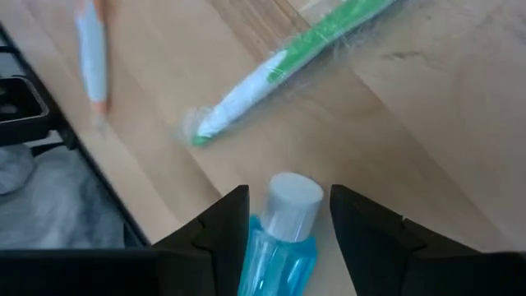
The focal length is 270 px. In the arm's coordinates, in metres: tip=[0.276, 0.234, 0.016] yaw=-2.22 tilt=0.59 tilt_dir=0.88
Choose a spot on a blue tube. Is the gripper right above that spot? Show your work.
Blue tube: at (279, 238)
Where the gripper would land: (299, 186)
Gap right in the picture ≈ -0.004 m
Gap up in the picture ≈ -0.023 m
Picture right, in the arm's axes = (cos(yaw), sin(yaw)) = (cos(-2.22), sin(-2.22)) = (-0.605, -0.797)
Picture up, in the arm's axes = (-sin(yaw), cos(yaw)) = (0.797, -0.605)
Move = gap right * picture right + gap up * picture up = -0.004 * (-0.605, -0.797) + (-0.023) * (0.797, -0.605) = (-0.016, 0.017) m
Goal = tip + move = (0.276, 0.234) + (-0.016, 0.017) = (0.260, 0.251) m
Length of the move = sqrt((-0.016)^2 + 0.017^2) = 0.023 m
Lined up (within 0.02 m)? 0.023 >= 0.02, so no
